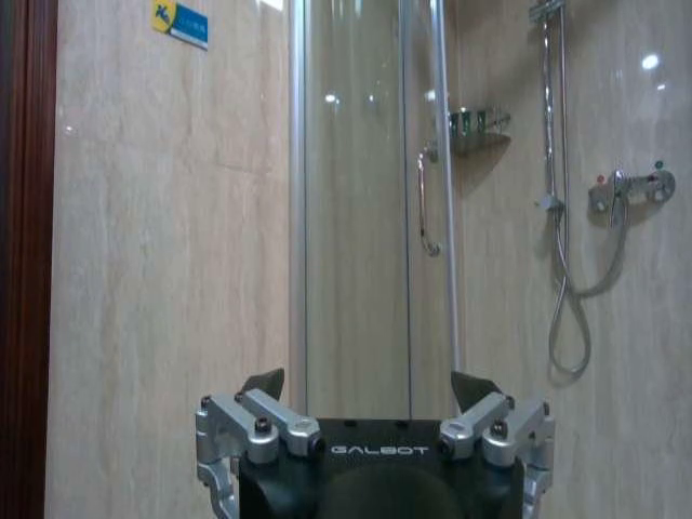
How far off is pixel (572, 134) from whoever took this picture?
The range from the camera to pixel (572, 134) is 127.2 centimetres.
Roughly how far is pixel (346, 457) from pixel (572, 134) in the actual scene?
Between pixel (346, 457) and pixel (572, 134), the distance is 144.8 centimetres.
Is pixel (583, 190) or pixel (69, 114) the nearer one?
In the depth comparison of pixel (583, 190) and pixel (69, 114), the closer one is pixel (69, 114).
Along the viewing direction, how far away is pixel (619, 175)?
Measured from the camera, pixel (619, 175) is 115.8 centimetres away.
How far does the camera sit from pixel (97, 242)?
The depth of pixel (97, 242) is 69.1 centimetres.
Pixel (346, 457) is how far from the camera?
The camera is separated from pixel (346, 457) by 12.6 centimetres.
